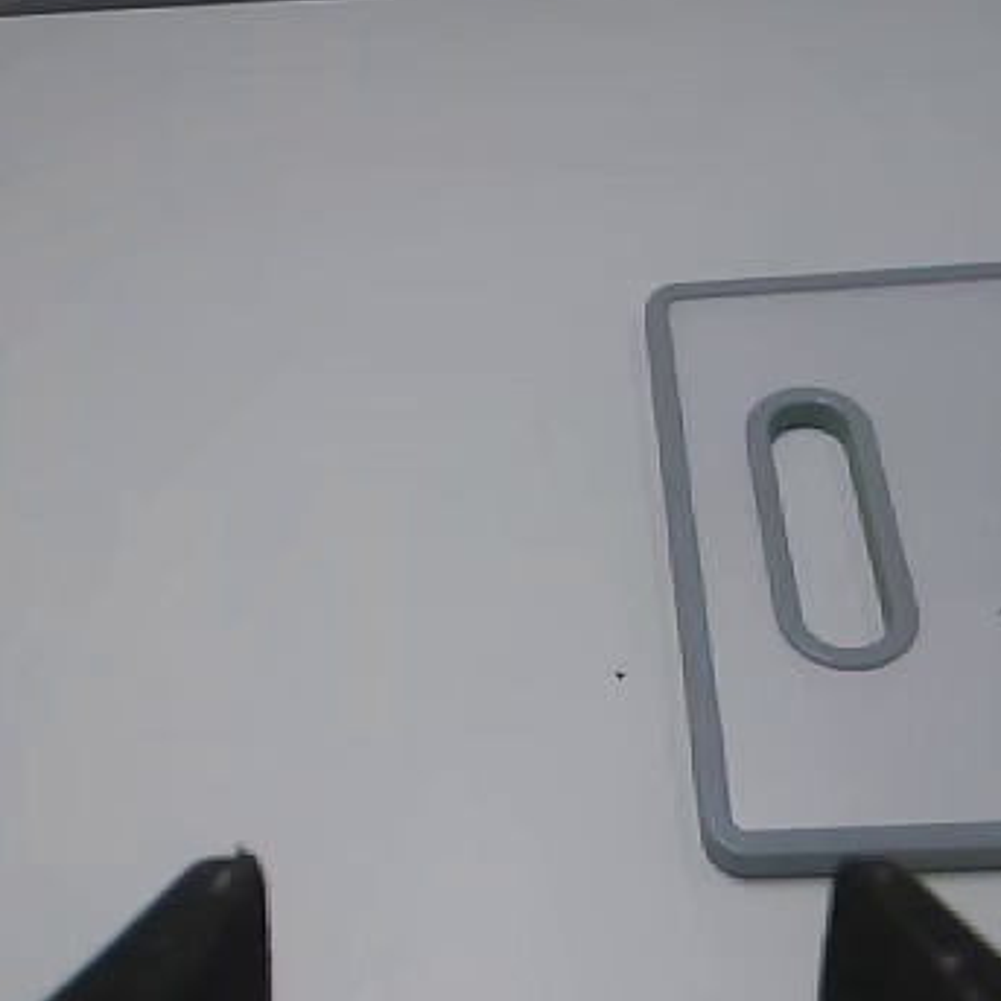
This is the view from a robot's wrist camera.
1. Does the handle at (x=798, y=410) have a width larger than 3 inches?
No
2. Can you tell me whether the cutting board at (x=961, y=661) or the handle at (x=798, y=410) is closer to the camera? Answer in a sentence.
Of the cutting board at (x=961, y=661) and the handle at (x=798, y=410), the one in front from the camera's view is the cutting board.
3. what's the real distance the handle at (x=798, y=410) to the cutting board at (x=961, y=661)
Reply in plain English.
Straight-line distance, the handle at (x=798, y=410) to the cutting board at (x=961, y=661): 10.8 centimeters.
